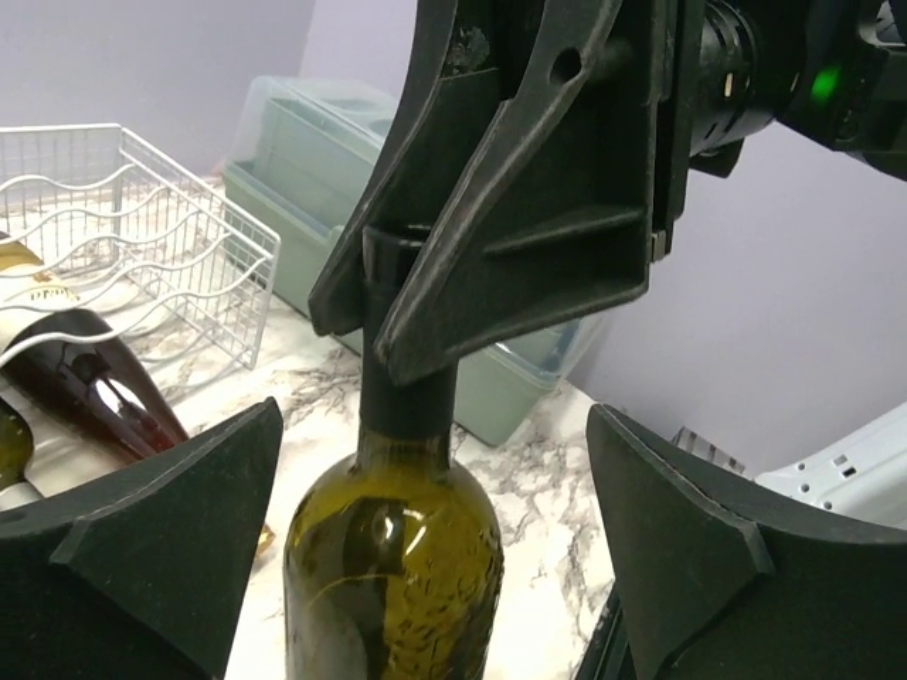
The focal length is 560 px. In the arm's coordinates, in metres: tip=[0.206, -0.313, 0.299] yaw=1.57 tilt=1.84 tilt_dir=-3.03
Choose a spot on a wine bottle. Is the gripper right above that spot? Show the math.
Wine bottle: at (17, 439)
Spot straight below the gripper: (425, 433)
Gap right in the picture ~ -0.196 m
Gap up in the picture ~ 0.133 m
Picture right, in the arm's axes = (cos(yaw), sin(yaw)) = (cos(1.57), sin(1.57)) = (0.001, 1.000)
Picture up, in the arm's axes = (-sin(yaw), cos(yaw)) = (-1.000, 0.001)
Move = gap right * picture right + gap up * picture up = -0.196 * (0.001, 1.000) + 0.133 * (-1.000, 0.001) = (-0.133, -0.196) m
Goal = tip + move = (0.206, -0.313) + (-0.133, -0.196) = (0.073, -0.509) m
Length of the move = sqrt((-0.133)**2 + (-0.196)**2) = 0.237 m
Lined up (within 0.02 m)? 0.237 >= 0.02, so no
